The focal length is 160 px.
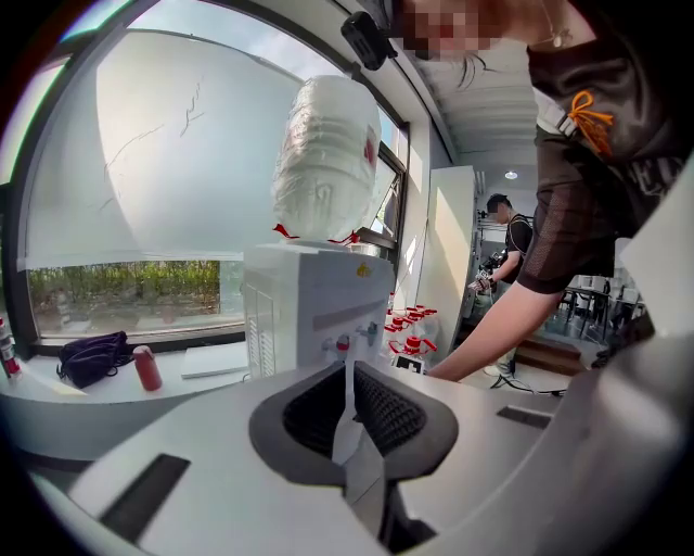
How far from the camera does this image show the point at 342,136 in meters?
0.28

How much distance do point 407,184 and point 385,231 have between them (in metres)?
0.57

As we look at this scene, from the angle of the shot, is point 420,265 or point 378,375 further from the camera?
point 420,265

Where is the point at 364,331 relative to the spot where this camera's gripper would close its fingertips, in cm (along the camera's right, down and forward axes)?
(2.7, 6.9, 26.2)

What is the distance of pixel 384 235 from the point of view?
1.48 meters

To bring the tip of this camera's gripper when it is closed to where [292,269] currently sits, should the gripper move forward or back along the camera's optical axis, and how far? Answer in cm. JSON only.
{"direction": "forward", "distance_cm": 11.5}

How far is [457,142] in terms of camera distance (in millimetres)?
1784

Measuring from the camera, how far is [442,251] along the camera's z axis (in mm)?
1339

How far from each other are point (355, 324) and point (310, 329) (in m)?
0.12

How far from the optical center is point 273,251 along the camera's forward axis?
26.2 cm

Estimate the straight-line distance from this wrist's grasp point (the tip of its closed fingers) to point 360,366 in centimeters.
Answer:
1.3

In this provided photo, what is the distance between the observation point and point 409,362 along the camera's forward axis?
0.32 meters

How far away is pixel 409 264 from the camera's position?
5.130 feet

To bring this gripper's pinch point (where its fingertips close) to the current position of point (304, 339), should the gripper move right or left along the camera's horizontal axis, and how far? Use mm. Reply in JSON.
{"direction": "left", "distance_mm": 77}

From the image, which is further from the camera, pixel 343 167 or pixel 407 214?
pixel 407 214

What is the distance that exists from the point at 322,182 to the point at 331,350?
0.31 meters

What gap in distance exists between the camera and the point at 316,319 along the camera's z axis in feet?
0.81

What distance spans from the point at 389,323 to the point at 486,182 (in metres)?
6.53

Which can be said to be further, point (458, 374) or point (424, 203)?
point (424, 203)

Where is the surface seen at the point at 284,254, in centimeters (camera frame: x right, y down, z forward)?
(-9.9, -3.8, 23.8)

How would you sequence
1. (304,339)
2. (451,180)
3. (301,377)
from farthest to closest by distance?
(451,180) > (304,339) > (301,377)

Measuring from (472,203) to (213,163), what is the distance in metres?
1.77

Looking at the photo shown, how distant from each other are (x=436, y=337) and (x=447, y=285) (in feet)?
1.60

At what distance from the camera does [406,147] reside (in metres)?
1.47

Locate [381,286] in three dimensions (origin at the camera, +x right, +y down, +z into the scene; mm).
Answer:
(76, 16, 392)

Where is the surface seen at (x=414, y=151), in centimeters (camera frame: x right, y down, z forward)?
(70.0, -138.0, 143.9)

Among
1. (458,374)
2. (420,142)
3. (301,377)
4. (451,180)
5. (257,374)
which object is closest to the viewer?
(301,377)
